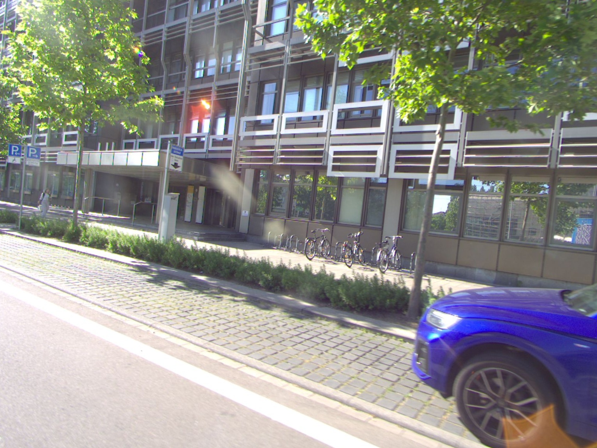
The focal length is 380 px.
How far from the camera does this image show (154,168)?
727 inches

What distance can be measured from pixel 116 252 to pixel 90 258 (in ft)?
2.80

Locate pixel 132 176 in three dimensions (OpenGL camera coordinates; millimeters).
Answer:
(-10462, 2893, -25010)

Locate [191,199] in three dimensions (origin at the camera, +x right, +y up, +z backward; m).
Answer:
(-6.93, 1.55, -25.55)

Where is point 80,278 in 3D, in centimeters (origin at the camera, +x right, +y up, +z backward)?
(-423, -102, -770)

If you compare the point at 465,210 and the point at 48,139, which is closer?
the point at 465,210

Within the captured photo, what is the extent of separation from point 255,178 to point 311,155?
333 cm

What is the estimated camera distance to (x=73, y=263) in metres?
9.27

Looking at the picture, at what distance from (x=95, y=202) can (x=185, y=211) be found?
21.6ft

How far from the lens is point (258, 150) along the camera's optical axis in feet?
54.9

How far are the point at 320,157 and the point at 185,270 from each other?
7.45 metres

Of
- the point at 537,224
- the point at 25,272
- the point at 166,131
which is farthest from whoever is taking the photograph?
the point at 166,131

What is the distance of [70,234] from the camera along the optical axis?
1247cm

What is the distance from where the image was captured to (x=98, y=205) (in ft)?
90.1

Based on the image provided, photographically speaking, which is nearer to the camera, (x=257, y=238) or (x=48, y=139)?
(x=257, y=238)

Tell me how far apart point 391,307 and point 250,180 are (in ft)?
42.0

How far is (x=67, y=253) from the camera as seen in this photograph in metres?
10.7

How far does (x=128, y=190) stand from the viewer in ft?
95.3

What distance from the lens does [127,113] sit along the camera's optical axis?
43.5 ft

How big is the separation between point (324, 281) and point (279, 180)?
11062 millimetres

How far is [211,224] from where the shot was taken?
995 inches

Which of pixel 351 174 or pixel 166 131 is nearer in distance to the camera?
pixel 351 174

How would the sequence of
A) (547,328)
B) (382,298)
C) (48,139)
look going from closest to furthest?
1. (547,328)
2. (382,298)
3. (48,139)
